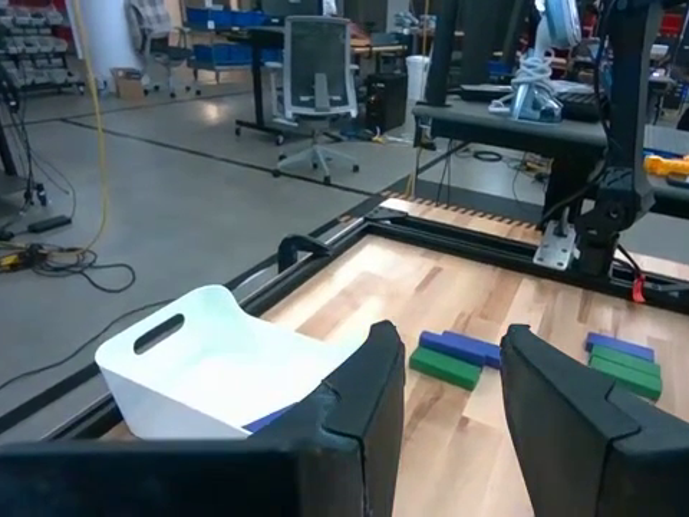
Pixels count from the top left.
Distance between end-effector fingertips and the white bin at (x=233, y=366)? about 42.7 cm
